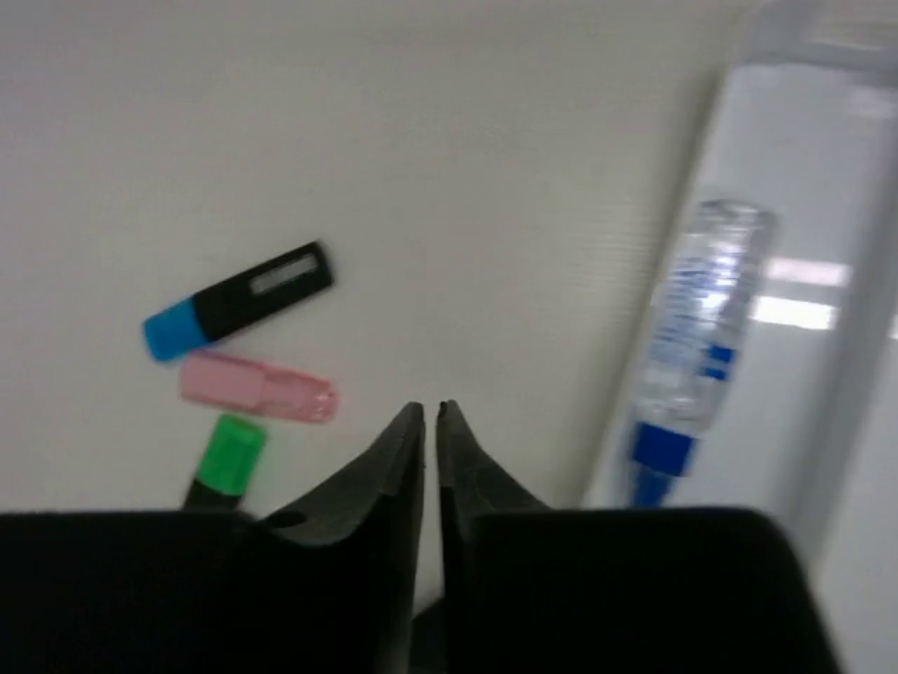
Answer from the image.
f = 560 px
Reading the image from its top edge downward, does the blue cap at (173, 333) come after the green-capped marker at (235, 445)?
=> no
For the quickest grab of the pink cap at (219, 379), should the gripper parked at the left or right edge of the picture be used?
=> left
